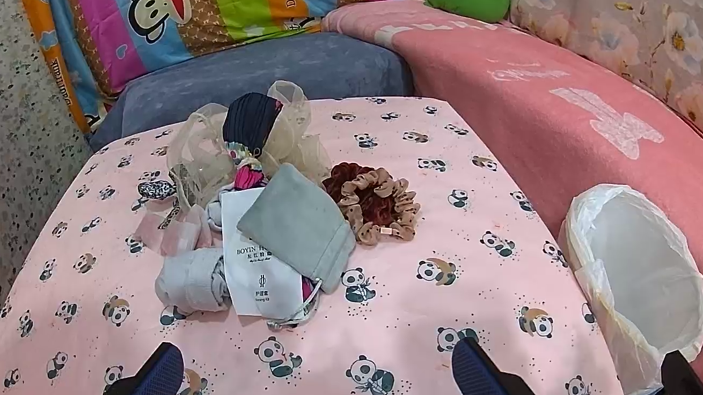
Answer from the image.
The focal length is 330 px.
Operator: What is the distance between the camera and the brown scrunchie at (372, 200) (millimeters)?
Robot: 305 millimeters.
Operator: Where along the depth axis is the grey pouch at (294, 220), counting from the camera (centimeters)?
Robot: 27 centimeters.
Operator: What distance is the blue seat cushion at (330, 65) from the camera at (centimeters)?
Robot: 72 centimeters.
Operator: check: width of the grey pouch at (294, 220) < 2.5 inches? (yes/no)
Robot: No.
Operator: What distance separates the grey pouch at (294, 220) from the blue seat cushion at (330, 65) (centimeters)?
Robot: 62 centimeters.
